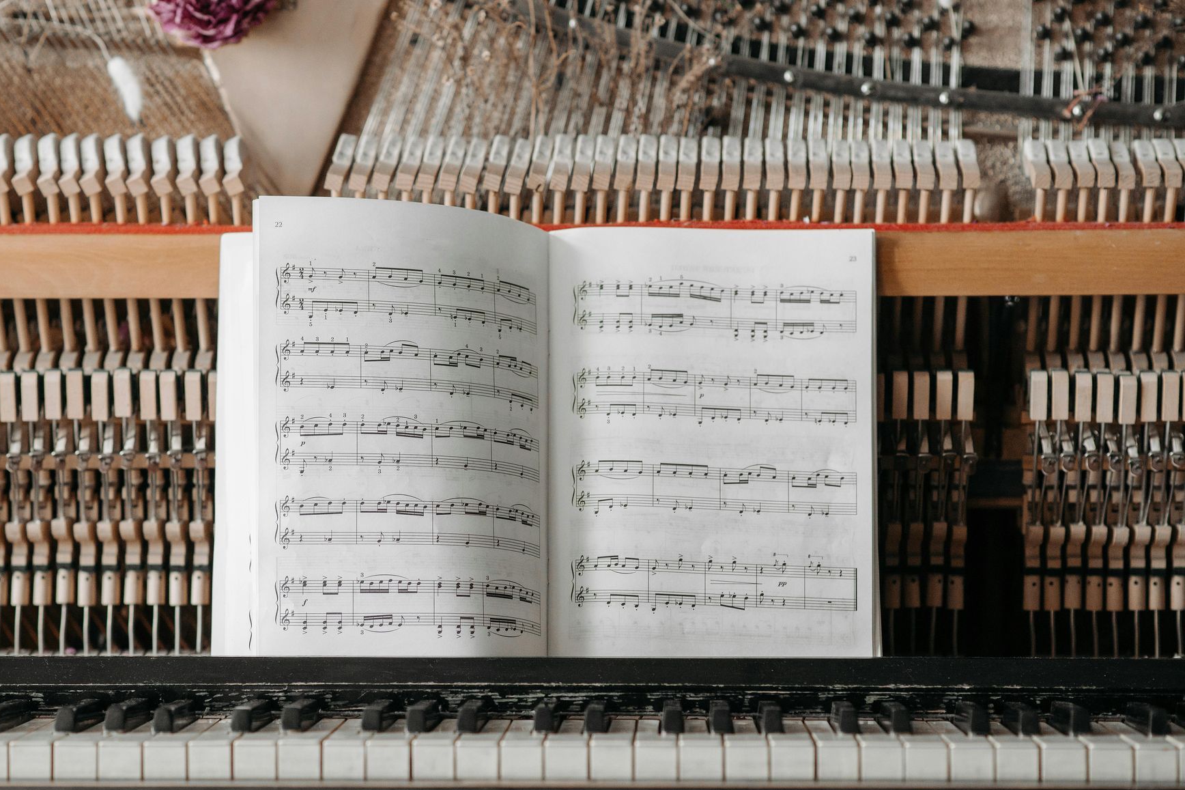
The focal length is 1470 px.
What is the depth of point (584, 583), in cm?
87.8
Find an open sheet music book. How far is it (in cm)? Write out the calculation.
Pixel: (545, 439)
Edges: (224, 423), (874, 455)
Size in the image = √((874 − 224)² + (455 − 423)²) = 651 px
Real size ≈ 38.8 cm
Depth = focal length × real size ÷ size in the image = 1470 × 38.8 ÷ 651 = 87.6 cm
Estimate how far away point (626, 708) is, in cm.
78.6
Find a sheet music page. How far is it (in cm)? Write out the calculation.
Pixel: (400, 430)
Edges: (392, 206), (408, 654)
Size in the image = √((408 − 392)² + (654 − 206)²) = 448 px
Real size ≈ 25.9 cm
Depth = focal length × real size ÷ size in the image = 1470 × 25.9 ÷ 448 = 85.0 cm
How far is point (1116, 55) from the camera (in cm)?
102.7
